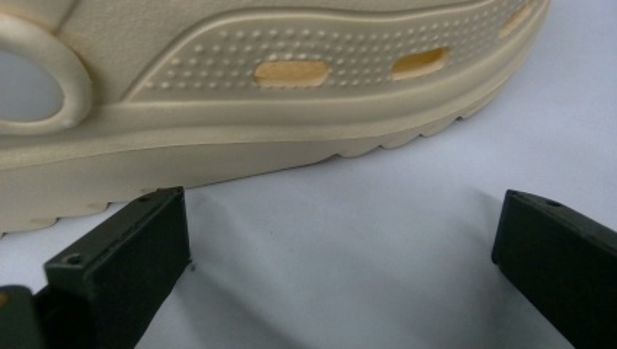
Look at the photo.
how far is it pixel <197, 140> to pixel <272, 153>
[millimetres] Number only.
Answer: 25
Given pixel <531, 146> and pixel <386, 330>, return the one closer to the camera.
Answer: pixel <386, 330>
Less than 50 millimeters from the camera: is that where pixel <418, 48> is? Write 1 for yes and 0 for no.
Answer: 0
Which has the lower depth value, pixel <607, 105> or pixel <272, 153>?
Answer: pixel <272, 153>
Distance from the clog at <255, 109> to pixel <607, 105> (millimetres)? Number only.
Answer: 144
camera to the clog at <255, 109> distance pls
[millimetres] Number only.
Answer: 89
